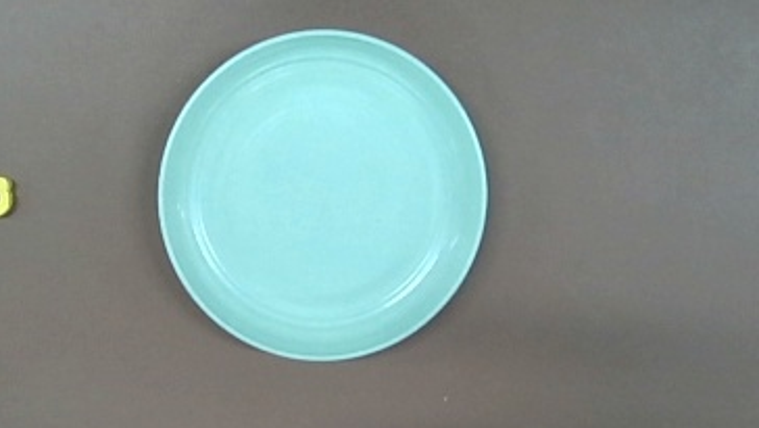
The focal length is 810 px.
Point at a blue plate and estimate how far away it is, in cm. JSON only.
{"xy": [322, 186], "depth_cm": 50.4}
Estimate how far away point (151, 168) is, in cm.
50.9
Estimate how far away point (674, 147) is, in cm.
50.4
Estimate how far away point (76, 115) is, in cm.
50.1
